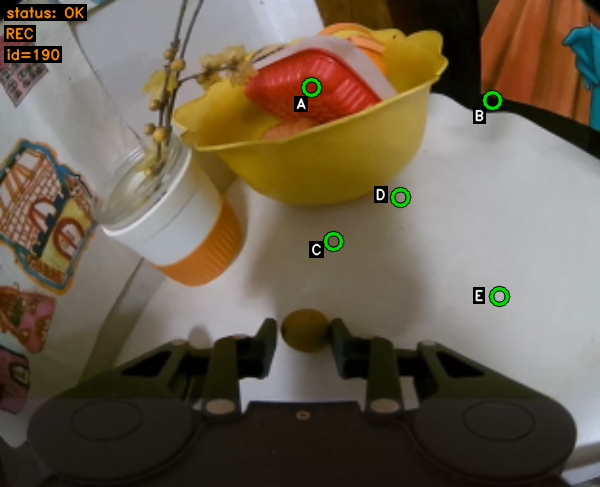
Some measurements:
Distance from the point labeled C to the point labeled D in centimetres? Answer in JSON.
{"result_cm": 6.5}
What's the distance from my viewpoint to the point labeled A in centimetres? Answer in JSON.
{"result_cm": 14.3}
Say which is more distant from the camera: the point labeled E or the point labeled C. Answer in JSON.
{"result": "point labeled C"}
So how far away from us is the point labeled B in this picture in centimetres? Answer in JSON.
{"result_cm": 37.9}
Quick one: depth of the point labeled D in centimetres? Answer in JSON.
{"result_cm": 20.8}
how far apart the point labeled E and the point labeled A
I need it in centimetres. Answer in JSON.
{"result_cm": 17.3}
